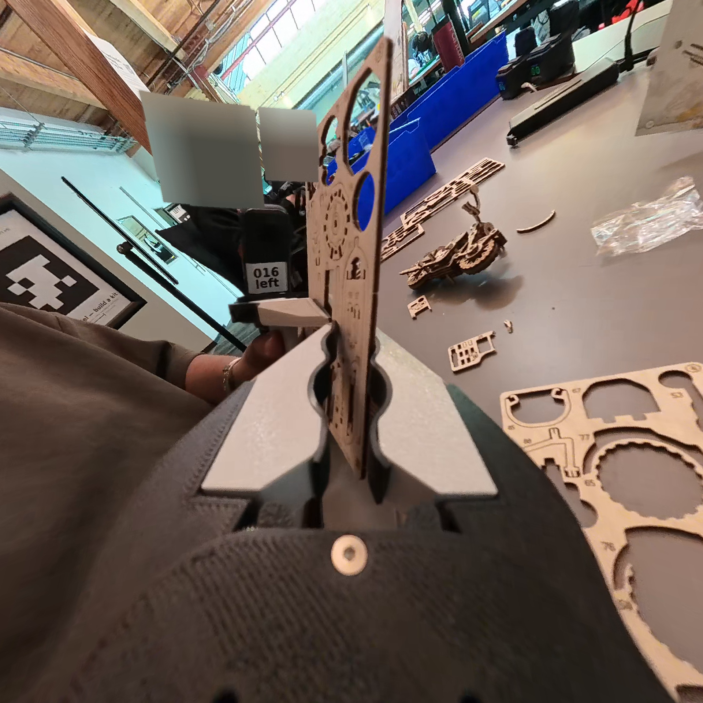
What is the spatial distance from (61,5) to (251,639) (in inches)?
94.75

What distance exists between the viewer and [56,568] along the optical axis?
0.595ft

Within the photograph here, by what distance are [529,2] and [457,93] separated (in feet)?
7.246

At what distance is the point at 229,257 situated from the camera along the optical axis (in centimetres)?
129.9

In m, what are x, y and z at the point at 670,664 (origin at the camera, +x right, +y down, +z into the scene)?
(0.102, 0.100, 0.094)

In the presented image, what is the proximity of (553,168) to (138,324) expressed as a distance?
14.292ft

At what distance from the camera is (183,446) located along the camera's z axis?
0.073 m

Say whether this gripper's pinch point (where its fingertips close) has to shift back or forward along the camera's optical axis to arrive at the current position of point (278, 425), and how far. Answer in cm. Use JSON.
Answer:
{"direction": "back", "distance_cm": 7.3}

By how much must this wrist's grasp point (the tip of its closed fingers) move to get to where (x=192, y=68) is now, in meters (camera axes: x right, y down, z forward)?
(-2.543, -4.517, 4.573)

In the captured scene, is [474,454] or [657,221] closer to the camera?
[474,454]

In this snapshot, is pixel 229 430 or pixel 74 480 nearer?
pixel 229 430

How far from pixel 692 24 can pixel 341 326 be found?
333mm

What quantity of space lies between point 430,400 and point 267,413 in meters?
0.048

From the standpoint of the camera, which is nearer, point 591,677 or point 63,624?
point 591,677

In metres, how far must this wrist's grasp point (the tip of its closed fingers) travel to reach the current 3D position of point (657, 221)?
0.236

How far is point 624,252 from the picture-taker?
210 mm

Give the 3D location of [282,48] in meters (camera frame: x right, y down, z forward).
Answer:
(-1.161, -5.092, 4.963)

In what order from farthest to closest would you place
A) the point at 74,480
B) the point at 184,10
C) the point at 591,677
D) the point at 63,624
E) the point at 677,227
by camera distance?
the point at 184,10, the point at 74,480, the point at 677,227, the point at 63,624, the point at 591,677

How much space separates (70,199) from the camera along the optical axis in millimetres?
3490

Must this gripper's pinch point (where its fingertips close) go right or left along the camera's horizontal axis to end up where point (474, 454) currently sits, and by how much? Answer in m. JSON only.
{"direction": "right", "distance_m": 0.030}

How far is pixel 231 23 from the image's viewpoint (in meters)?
4.616

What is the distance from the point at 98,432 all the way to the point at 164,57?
7.016 m

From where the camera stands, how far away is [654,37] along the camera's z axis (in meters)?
0.410

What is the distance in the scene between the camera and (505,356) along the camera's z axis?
0.703 feet

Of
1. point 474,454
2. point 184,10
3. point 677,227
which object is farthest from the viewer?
point 184,10

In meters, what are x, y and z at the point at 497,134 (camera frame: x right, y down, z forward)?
(0.274, -0.408, 0.553)

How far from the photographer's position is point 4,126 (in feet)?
9.428
